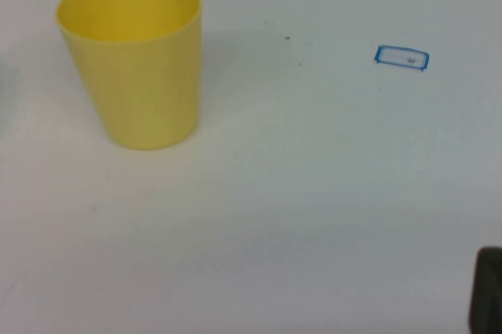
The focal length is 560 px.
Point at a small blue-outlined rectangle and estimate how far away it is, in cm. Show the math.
Location: (402, 56)
Edges: (377, 52), (428, 61)
Size in the image = sqrt((428 - 377)**2 + (61 - 52)**2) = 52 px
True size ~ 3.8 cm
Depth = focal length * true size / size in the image = 560 * 3.8 / 52 = 40.9 cm
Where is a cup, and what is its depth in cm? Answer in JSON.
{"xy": [131, 28], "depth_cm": 35.8}
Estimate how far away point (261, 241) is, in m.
0.29
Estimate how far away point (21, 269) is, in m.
0.28
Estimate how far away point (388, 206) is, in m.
0.31
